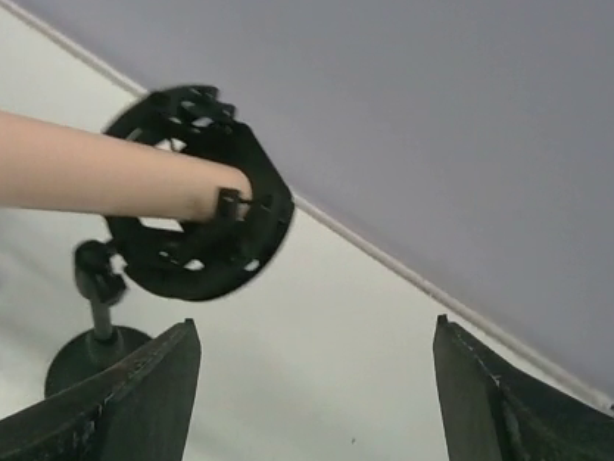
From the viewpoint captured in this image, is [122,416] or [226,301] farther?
[226,301]

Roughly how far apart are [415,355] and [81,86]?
0.483m

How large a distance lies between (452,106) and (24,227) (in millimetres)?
424

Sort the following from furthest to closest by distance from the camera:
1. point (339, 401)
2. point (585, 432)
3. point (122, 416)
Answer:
point (339, 401) > point (122, 416) > point (585, 432)

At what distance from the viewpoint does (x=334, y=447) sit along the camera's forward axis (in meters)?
0.558

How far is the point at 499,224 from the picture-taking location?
571 mm

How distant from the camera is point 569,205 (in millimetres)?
512

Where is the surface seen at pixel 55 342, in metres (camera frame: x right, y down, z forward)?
(-0.231, 0.103, 0.538)

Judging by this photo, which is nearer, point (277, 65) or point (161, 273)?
point (161, 273)

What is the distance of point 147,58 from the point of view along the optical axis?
0.663 metres

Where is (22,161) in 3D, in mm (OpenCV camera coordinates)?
(-95, -23, 200)

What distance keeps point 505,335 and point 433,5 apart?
399 millimetres

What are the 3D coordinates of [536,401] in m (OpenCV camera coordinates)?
(0.037, 0.027, 0.088)

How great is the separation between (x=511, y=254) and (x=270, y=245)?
1.281 ft

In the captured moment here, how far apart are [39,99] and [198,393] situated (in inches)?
14.47

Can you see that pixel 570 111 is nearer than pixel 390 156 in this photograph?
Yes

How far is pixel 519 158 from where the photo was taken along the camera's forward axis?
505 millimetres

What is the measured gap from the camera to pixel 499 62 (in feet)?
1.476

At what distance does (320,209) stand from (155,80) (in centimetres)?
24.1

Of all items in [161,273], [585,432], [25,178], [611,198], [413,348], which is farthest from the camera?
[413,348]

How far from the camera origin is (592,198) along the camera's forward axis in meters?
0.494

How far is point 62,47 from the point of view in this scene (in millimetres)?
694

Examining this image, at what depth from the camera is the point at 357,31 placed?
1.637 feet
